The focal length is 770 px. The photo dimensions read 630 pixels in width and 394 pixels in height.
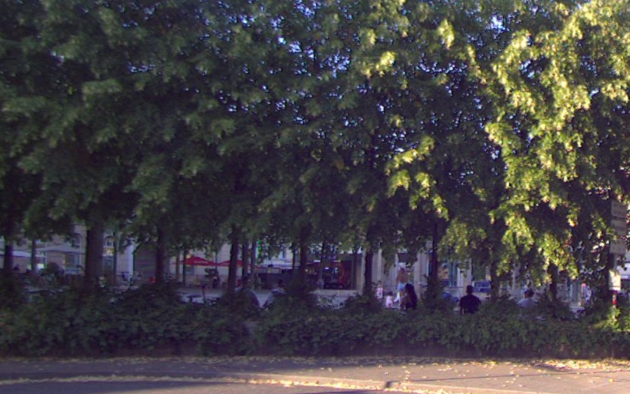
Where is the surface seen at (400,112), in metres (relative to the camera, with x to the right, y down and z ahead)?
(1.49, -1.39, 13.34)

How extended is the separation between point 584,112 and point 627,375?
15.9ft

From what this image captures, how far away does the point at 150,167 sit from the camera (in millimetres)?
12600

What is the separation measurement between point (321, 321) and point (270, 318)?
2.95ft

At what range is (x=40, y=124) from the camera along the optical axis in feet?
40.3

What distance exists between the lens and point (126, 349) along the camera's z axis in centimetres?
1372

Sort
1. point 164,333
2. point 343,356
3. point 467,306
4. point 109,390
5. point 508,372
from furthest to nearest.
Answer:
point 467,306 > point 164,333 > point 343,356 > point 508,372 > point 109,390

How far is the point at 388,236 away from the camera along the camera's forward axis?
1403 cm

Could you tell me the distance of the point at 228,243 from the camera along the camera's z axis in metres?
15.1

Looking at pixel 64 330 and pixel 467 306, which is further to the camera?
pixel 467 306

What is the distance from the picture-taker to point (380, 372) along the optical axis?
1097 cm

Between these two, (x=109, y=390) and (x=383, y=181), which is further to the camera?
(x=383, y=181)

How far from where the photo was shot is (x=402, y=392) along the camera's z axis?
982cm

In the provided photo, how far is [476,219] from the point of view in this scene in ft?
45.0

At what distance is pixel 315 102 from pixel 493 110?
10.1 feet

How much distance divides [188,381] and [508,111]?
731 centimetres

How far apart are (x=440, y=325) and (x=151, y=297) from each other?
5.29 metres

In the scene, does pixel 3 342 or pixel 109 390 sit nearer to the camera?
pixel 109 390

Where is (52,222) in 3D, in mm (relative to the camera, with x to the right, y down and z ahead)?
(-4196, 443, 13344)

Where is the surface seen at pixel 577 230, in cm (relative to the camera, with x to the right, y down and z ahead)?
(532, 62, 1501)

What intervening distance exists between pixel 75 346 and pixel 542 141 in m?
8.74

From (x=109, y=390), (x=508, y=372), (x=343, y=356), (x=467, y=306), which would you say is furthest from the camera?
(x=467, y=306)

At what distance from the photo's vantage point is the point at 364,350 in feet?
45.6
